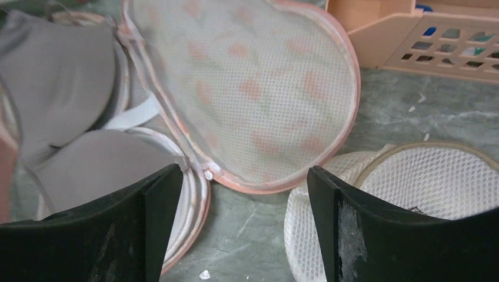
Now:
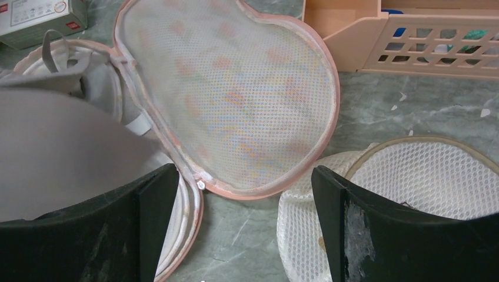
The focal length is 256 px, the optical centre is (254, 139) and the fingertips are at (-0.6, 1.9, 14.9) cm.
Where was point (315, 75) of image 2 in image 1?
[336, 70]
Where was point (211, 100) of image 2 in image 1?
[224, 89]
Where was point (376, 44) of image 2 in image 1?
[403, 42]
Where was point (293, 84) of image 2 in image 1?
[312, 78]
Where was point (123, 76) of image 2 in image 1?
[132, 56]
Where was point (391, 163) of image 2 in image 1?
[405, 167]
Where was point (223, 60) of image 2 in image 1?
[239, 47]
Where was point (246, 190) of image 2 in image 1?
[256, 184]
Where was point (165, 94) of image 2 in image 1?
[175, 79]
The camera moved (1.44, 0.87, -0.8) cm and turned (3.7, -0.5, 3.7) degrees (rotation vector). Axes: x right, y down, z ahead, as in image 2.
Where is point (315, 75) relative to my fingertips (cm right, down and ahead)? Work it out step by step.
Same point in image 1: (336, 70)
Lens distortion: small
With the camera's turn undone = (336, 70) rotated by (-3.7, 0.5, -3.7) degrees = (333, 82)
Shift in x = 333 − 315 = 18 px
Pixels from centre = 333 − 254 = 79 px
Depth = (focal length × move right − pixels from centre × move ahead) / shift = (256 × 1.44 − 79 × (-0.8)) / 18 = (368.64 − (-63.2)) / 18 = 431.84 / 18 = 24.0 cm
Right of the camera = (x − centre x) × depth / focal length = (315 − 254) × 24.0 / 256 = 5.7 cm
Down from the camera = (y − centre y) × depth / focal length = (75 − 139) × 24.0 / 256 = -6.0 cm
Offset = (right, down, depth) − fingertips = (5.7, -6.0, 24.0) − (-0.6, 1.9, 14.9) = (6.3, -7.9, 9.1) cm
Between the fingers? no
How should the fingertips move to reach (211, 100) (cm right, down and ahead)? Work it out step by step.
Same point in image 1: (224, 89)
Lens distortion: small
With the camera's turn undone = (224, 89) rotated by (-3.7, 0.5, -3.7) degrees = (224, 108)
Shift in x = 224 − 211 = 13 px
Pixels from centre = 224 − 254 = -30 px
Depth = (focal length × move right − pixels from centre × move ahead) / shift = (256 × 1.44 − (-30) × (-0.8)) / 13 = (368.64 − 24) / 13 = 344.64 / 13 = 26.5 cm
Right of the camera = (x − centre x) × depth / focal length = (211 − 254) × 26.5 / 256 = -4.5 cm
Down from the camera = (y − centre y) × depth / focal length = (100 − 139) × 26.5 / 256 = -4.0 cm
Offset = (right, down, depth) − fingertips = (-4.5, -4.0, 26.5) − (-0.6, 1.9, 14.9) = (-3.9, -5.9, 11.6) cm
Between the fingers? no
